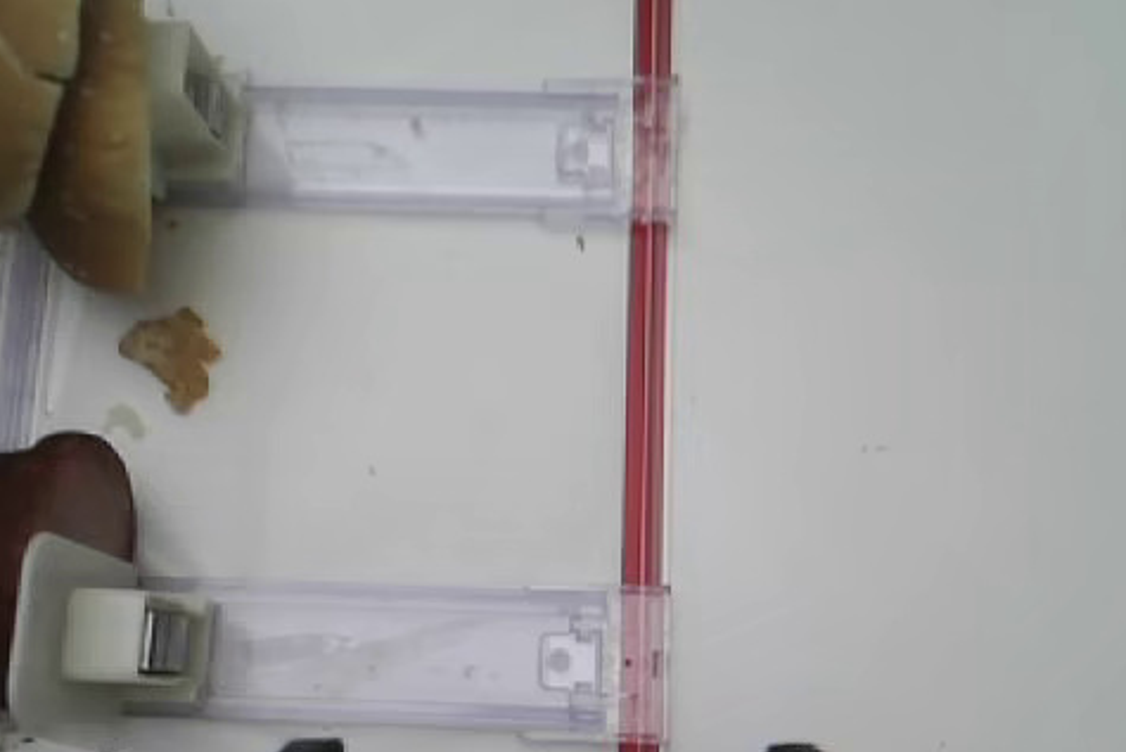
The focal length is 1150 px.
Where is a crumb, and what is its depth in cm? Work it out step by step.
Pixel: (171, 354)
Edge pixels: (146, 321), (209, 385)
Apparent size = √((209 - 146)² + (385 - 321)²) = 90 px
Real size ≈ 2.4 cm
Distance = focal length × real size / apparent size = 1150 × 2.4 / 90 = 30.7 cm
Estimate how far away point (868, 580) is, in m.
0.289
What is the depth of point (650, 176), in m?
0.307
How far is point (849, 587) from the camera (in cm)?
28.9
